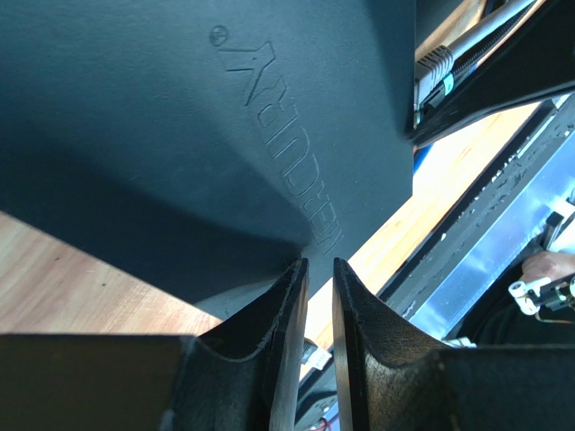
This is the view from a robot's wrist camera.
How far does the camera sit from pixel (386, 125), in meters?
0.127m
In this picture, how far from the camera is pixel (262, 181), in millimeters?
103mm
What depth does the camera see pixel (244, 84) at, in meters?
0.081m
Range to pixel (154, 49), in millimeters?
66mm
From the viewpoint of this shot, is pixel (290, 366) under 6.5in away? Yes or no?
yes
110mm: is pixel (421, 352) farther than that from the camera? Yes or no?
no
